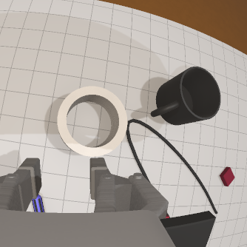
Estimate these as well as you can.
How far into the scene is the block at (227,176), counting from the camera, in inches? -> It's about 15 inches away.
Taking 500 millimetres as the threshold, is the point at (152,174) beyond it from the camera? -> No
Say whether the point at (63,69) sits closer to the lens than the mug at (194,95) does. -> Yes
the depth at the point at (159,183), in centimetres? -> It's 35 centimetres away.
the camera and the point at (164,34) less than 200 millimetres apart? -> No
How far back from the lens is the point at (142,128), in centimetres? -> Maybe 35 centimetres.
